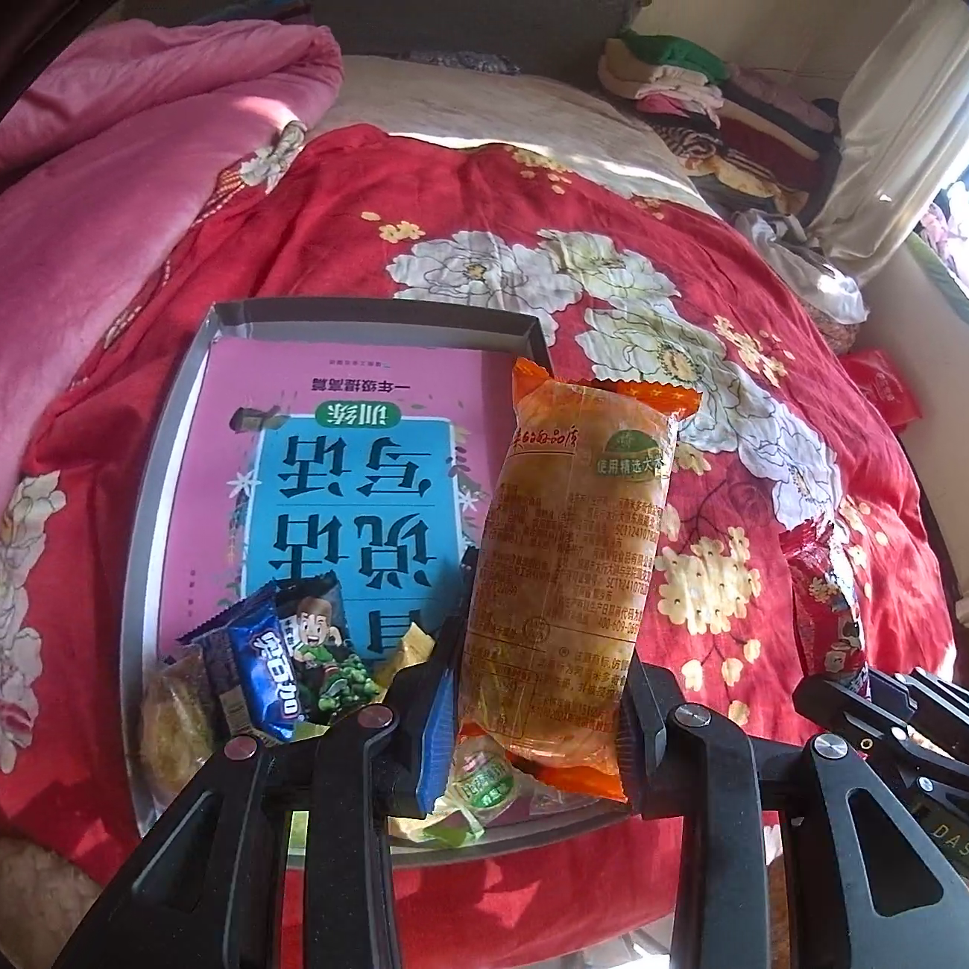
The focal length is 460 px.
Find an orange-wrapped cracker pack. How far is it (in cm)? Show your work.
Pixel: (570, 536)
Opposite edges: (479, 561), (646, 592)
Span in pixels = sqrt((646 - 479)^2 + (592 - 561)^2) = 170 px
True span: about 3.7 cm
Distance = focal length * true span / span in pixels = 460 * 3.7 / 170 = 10.0 cm
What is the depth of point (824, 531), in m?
0.161
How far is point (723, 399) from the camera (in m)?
0.357
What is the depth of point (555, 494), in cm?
9.9
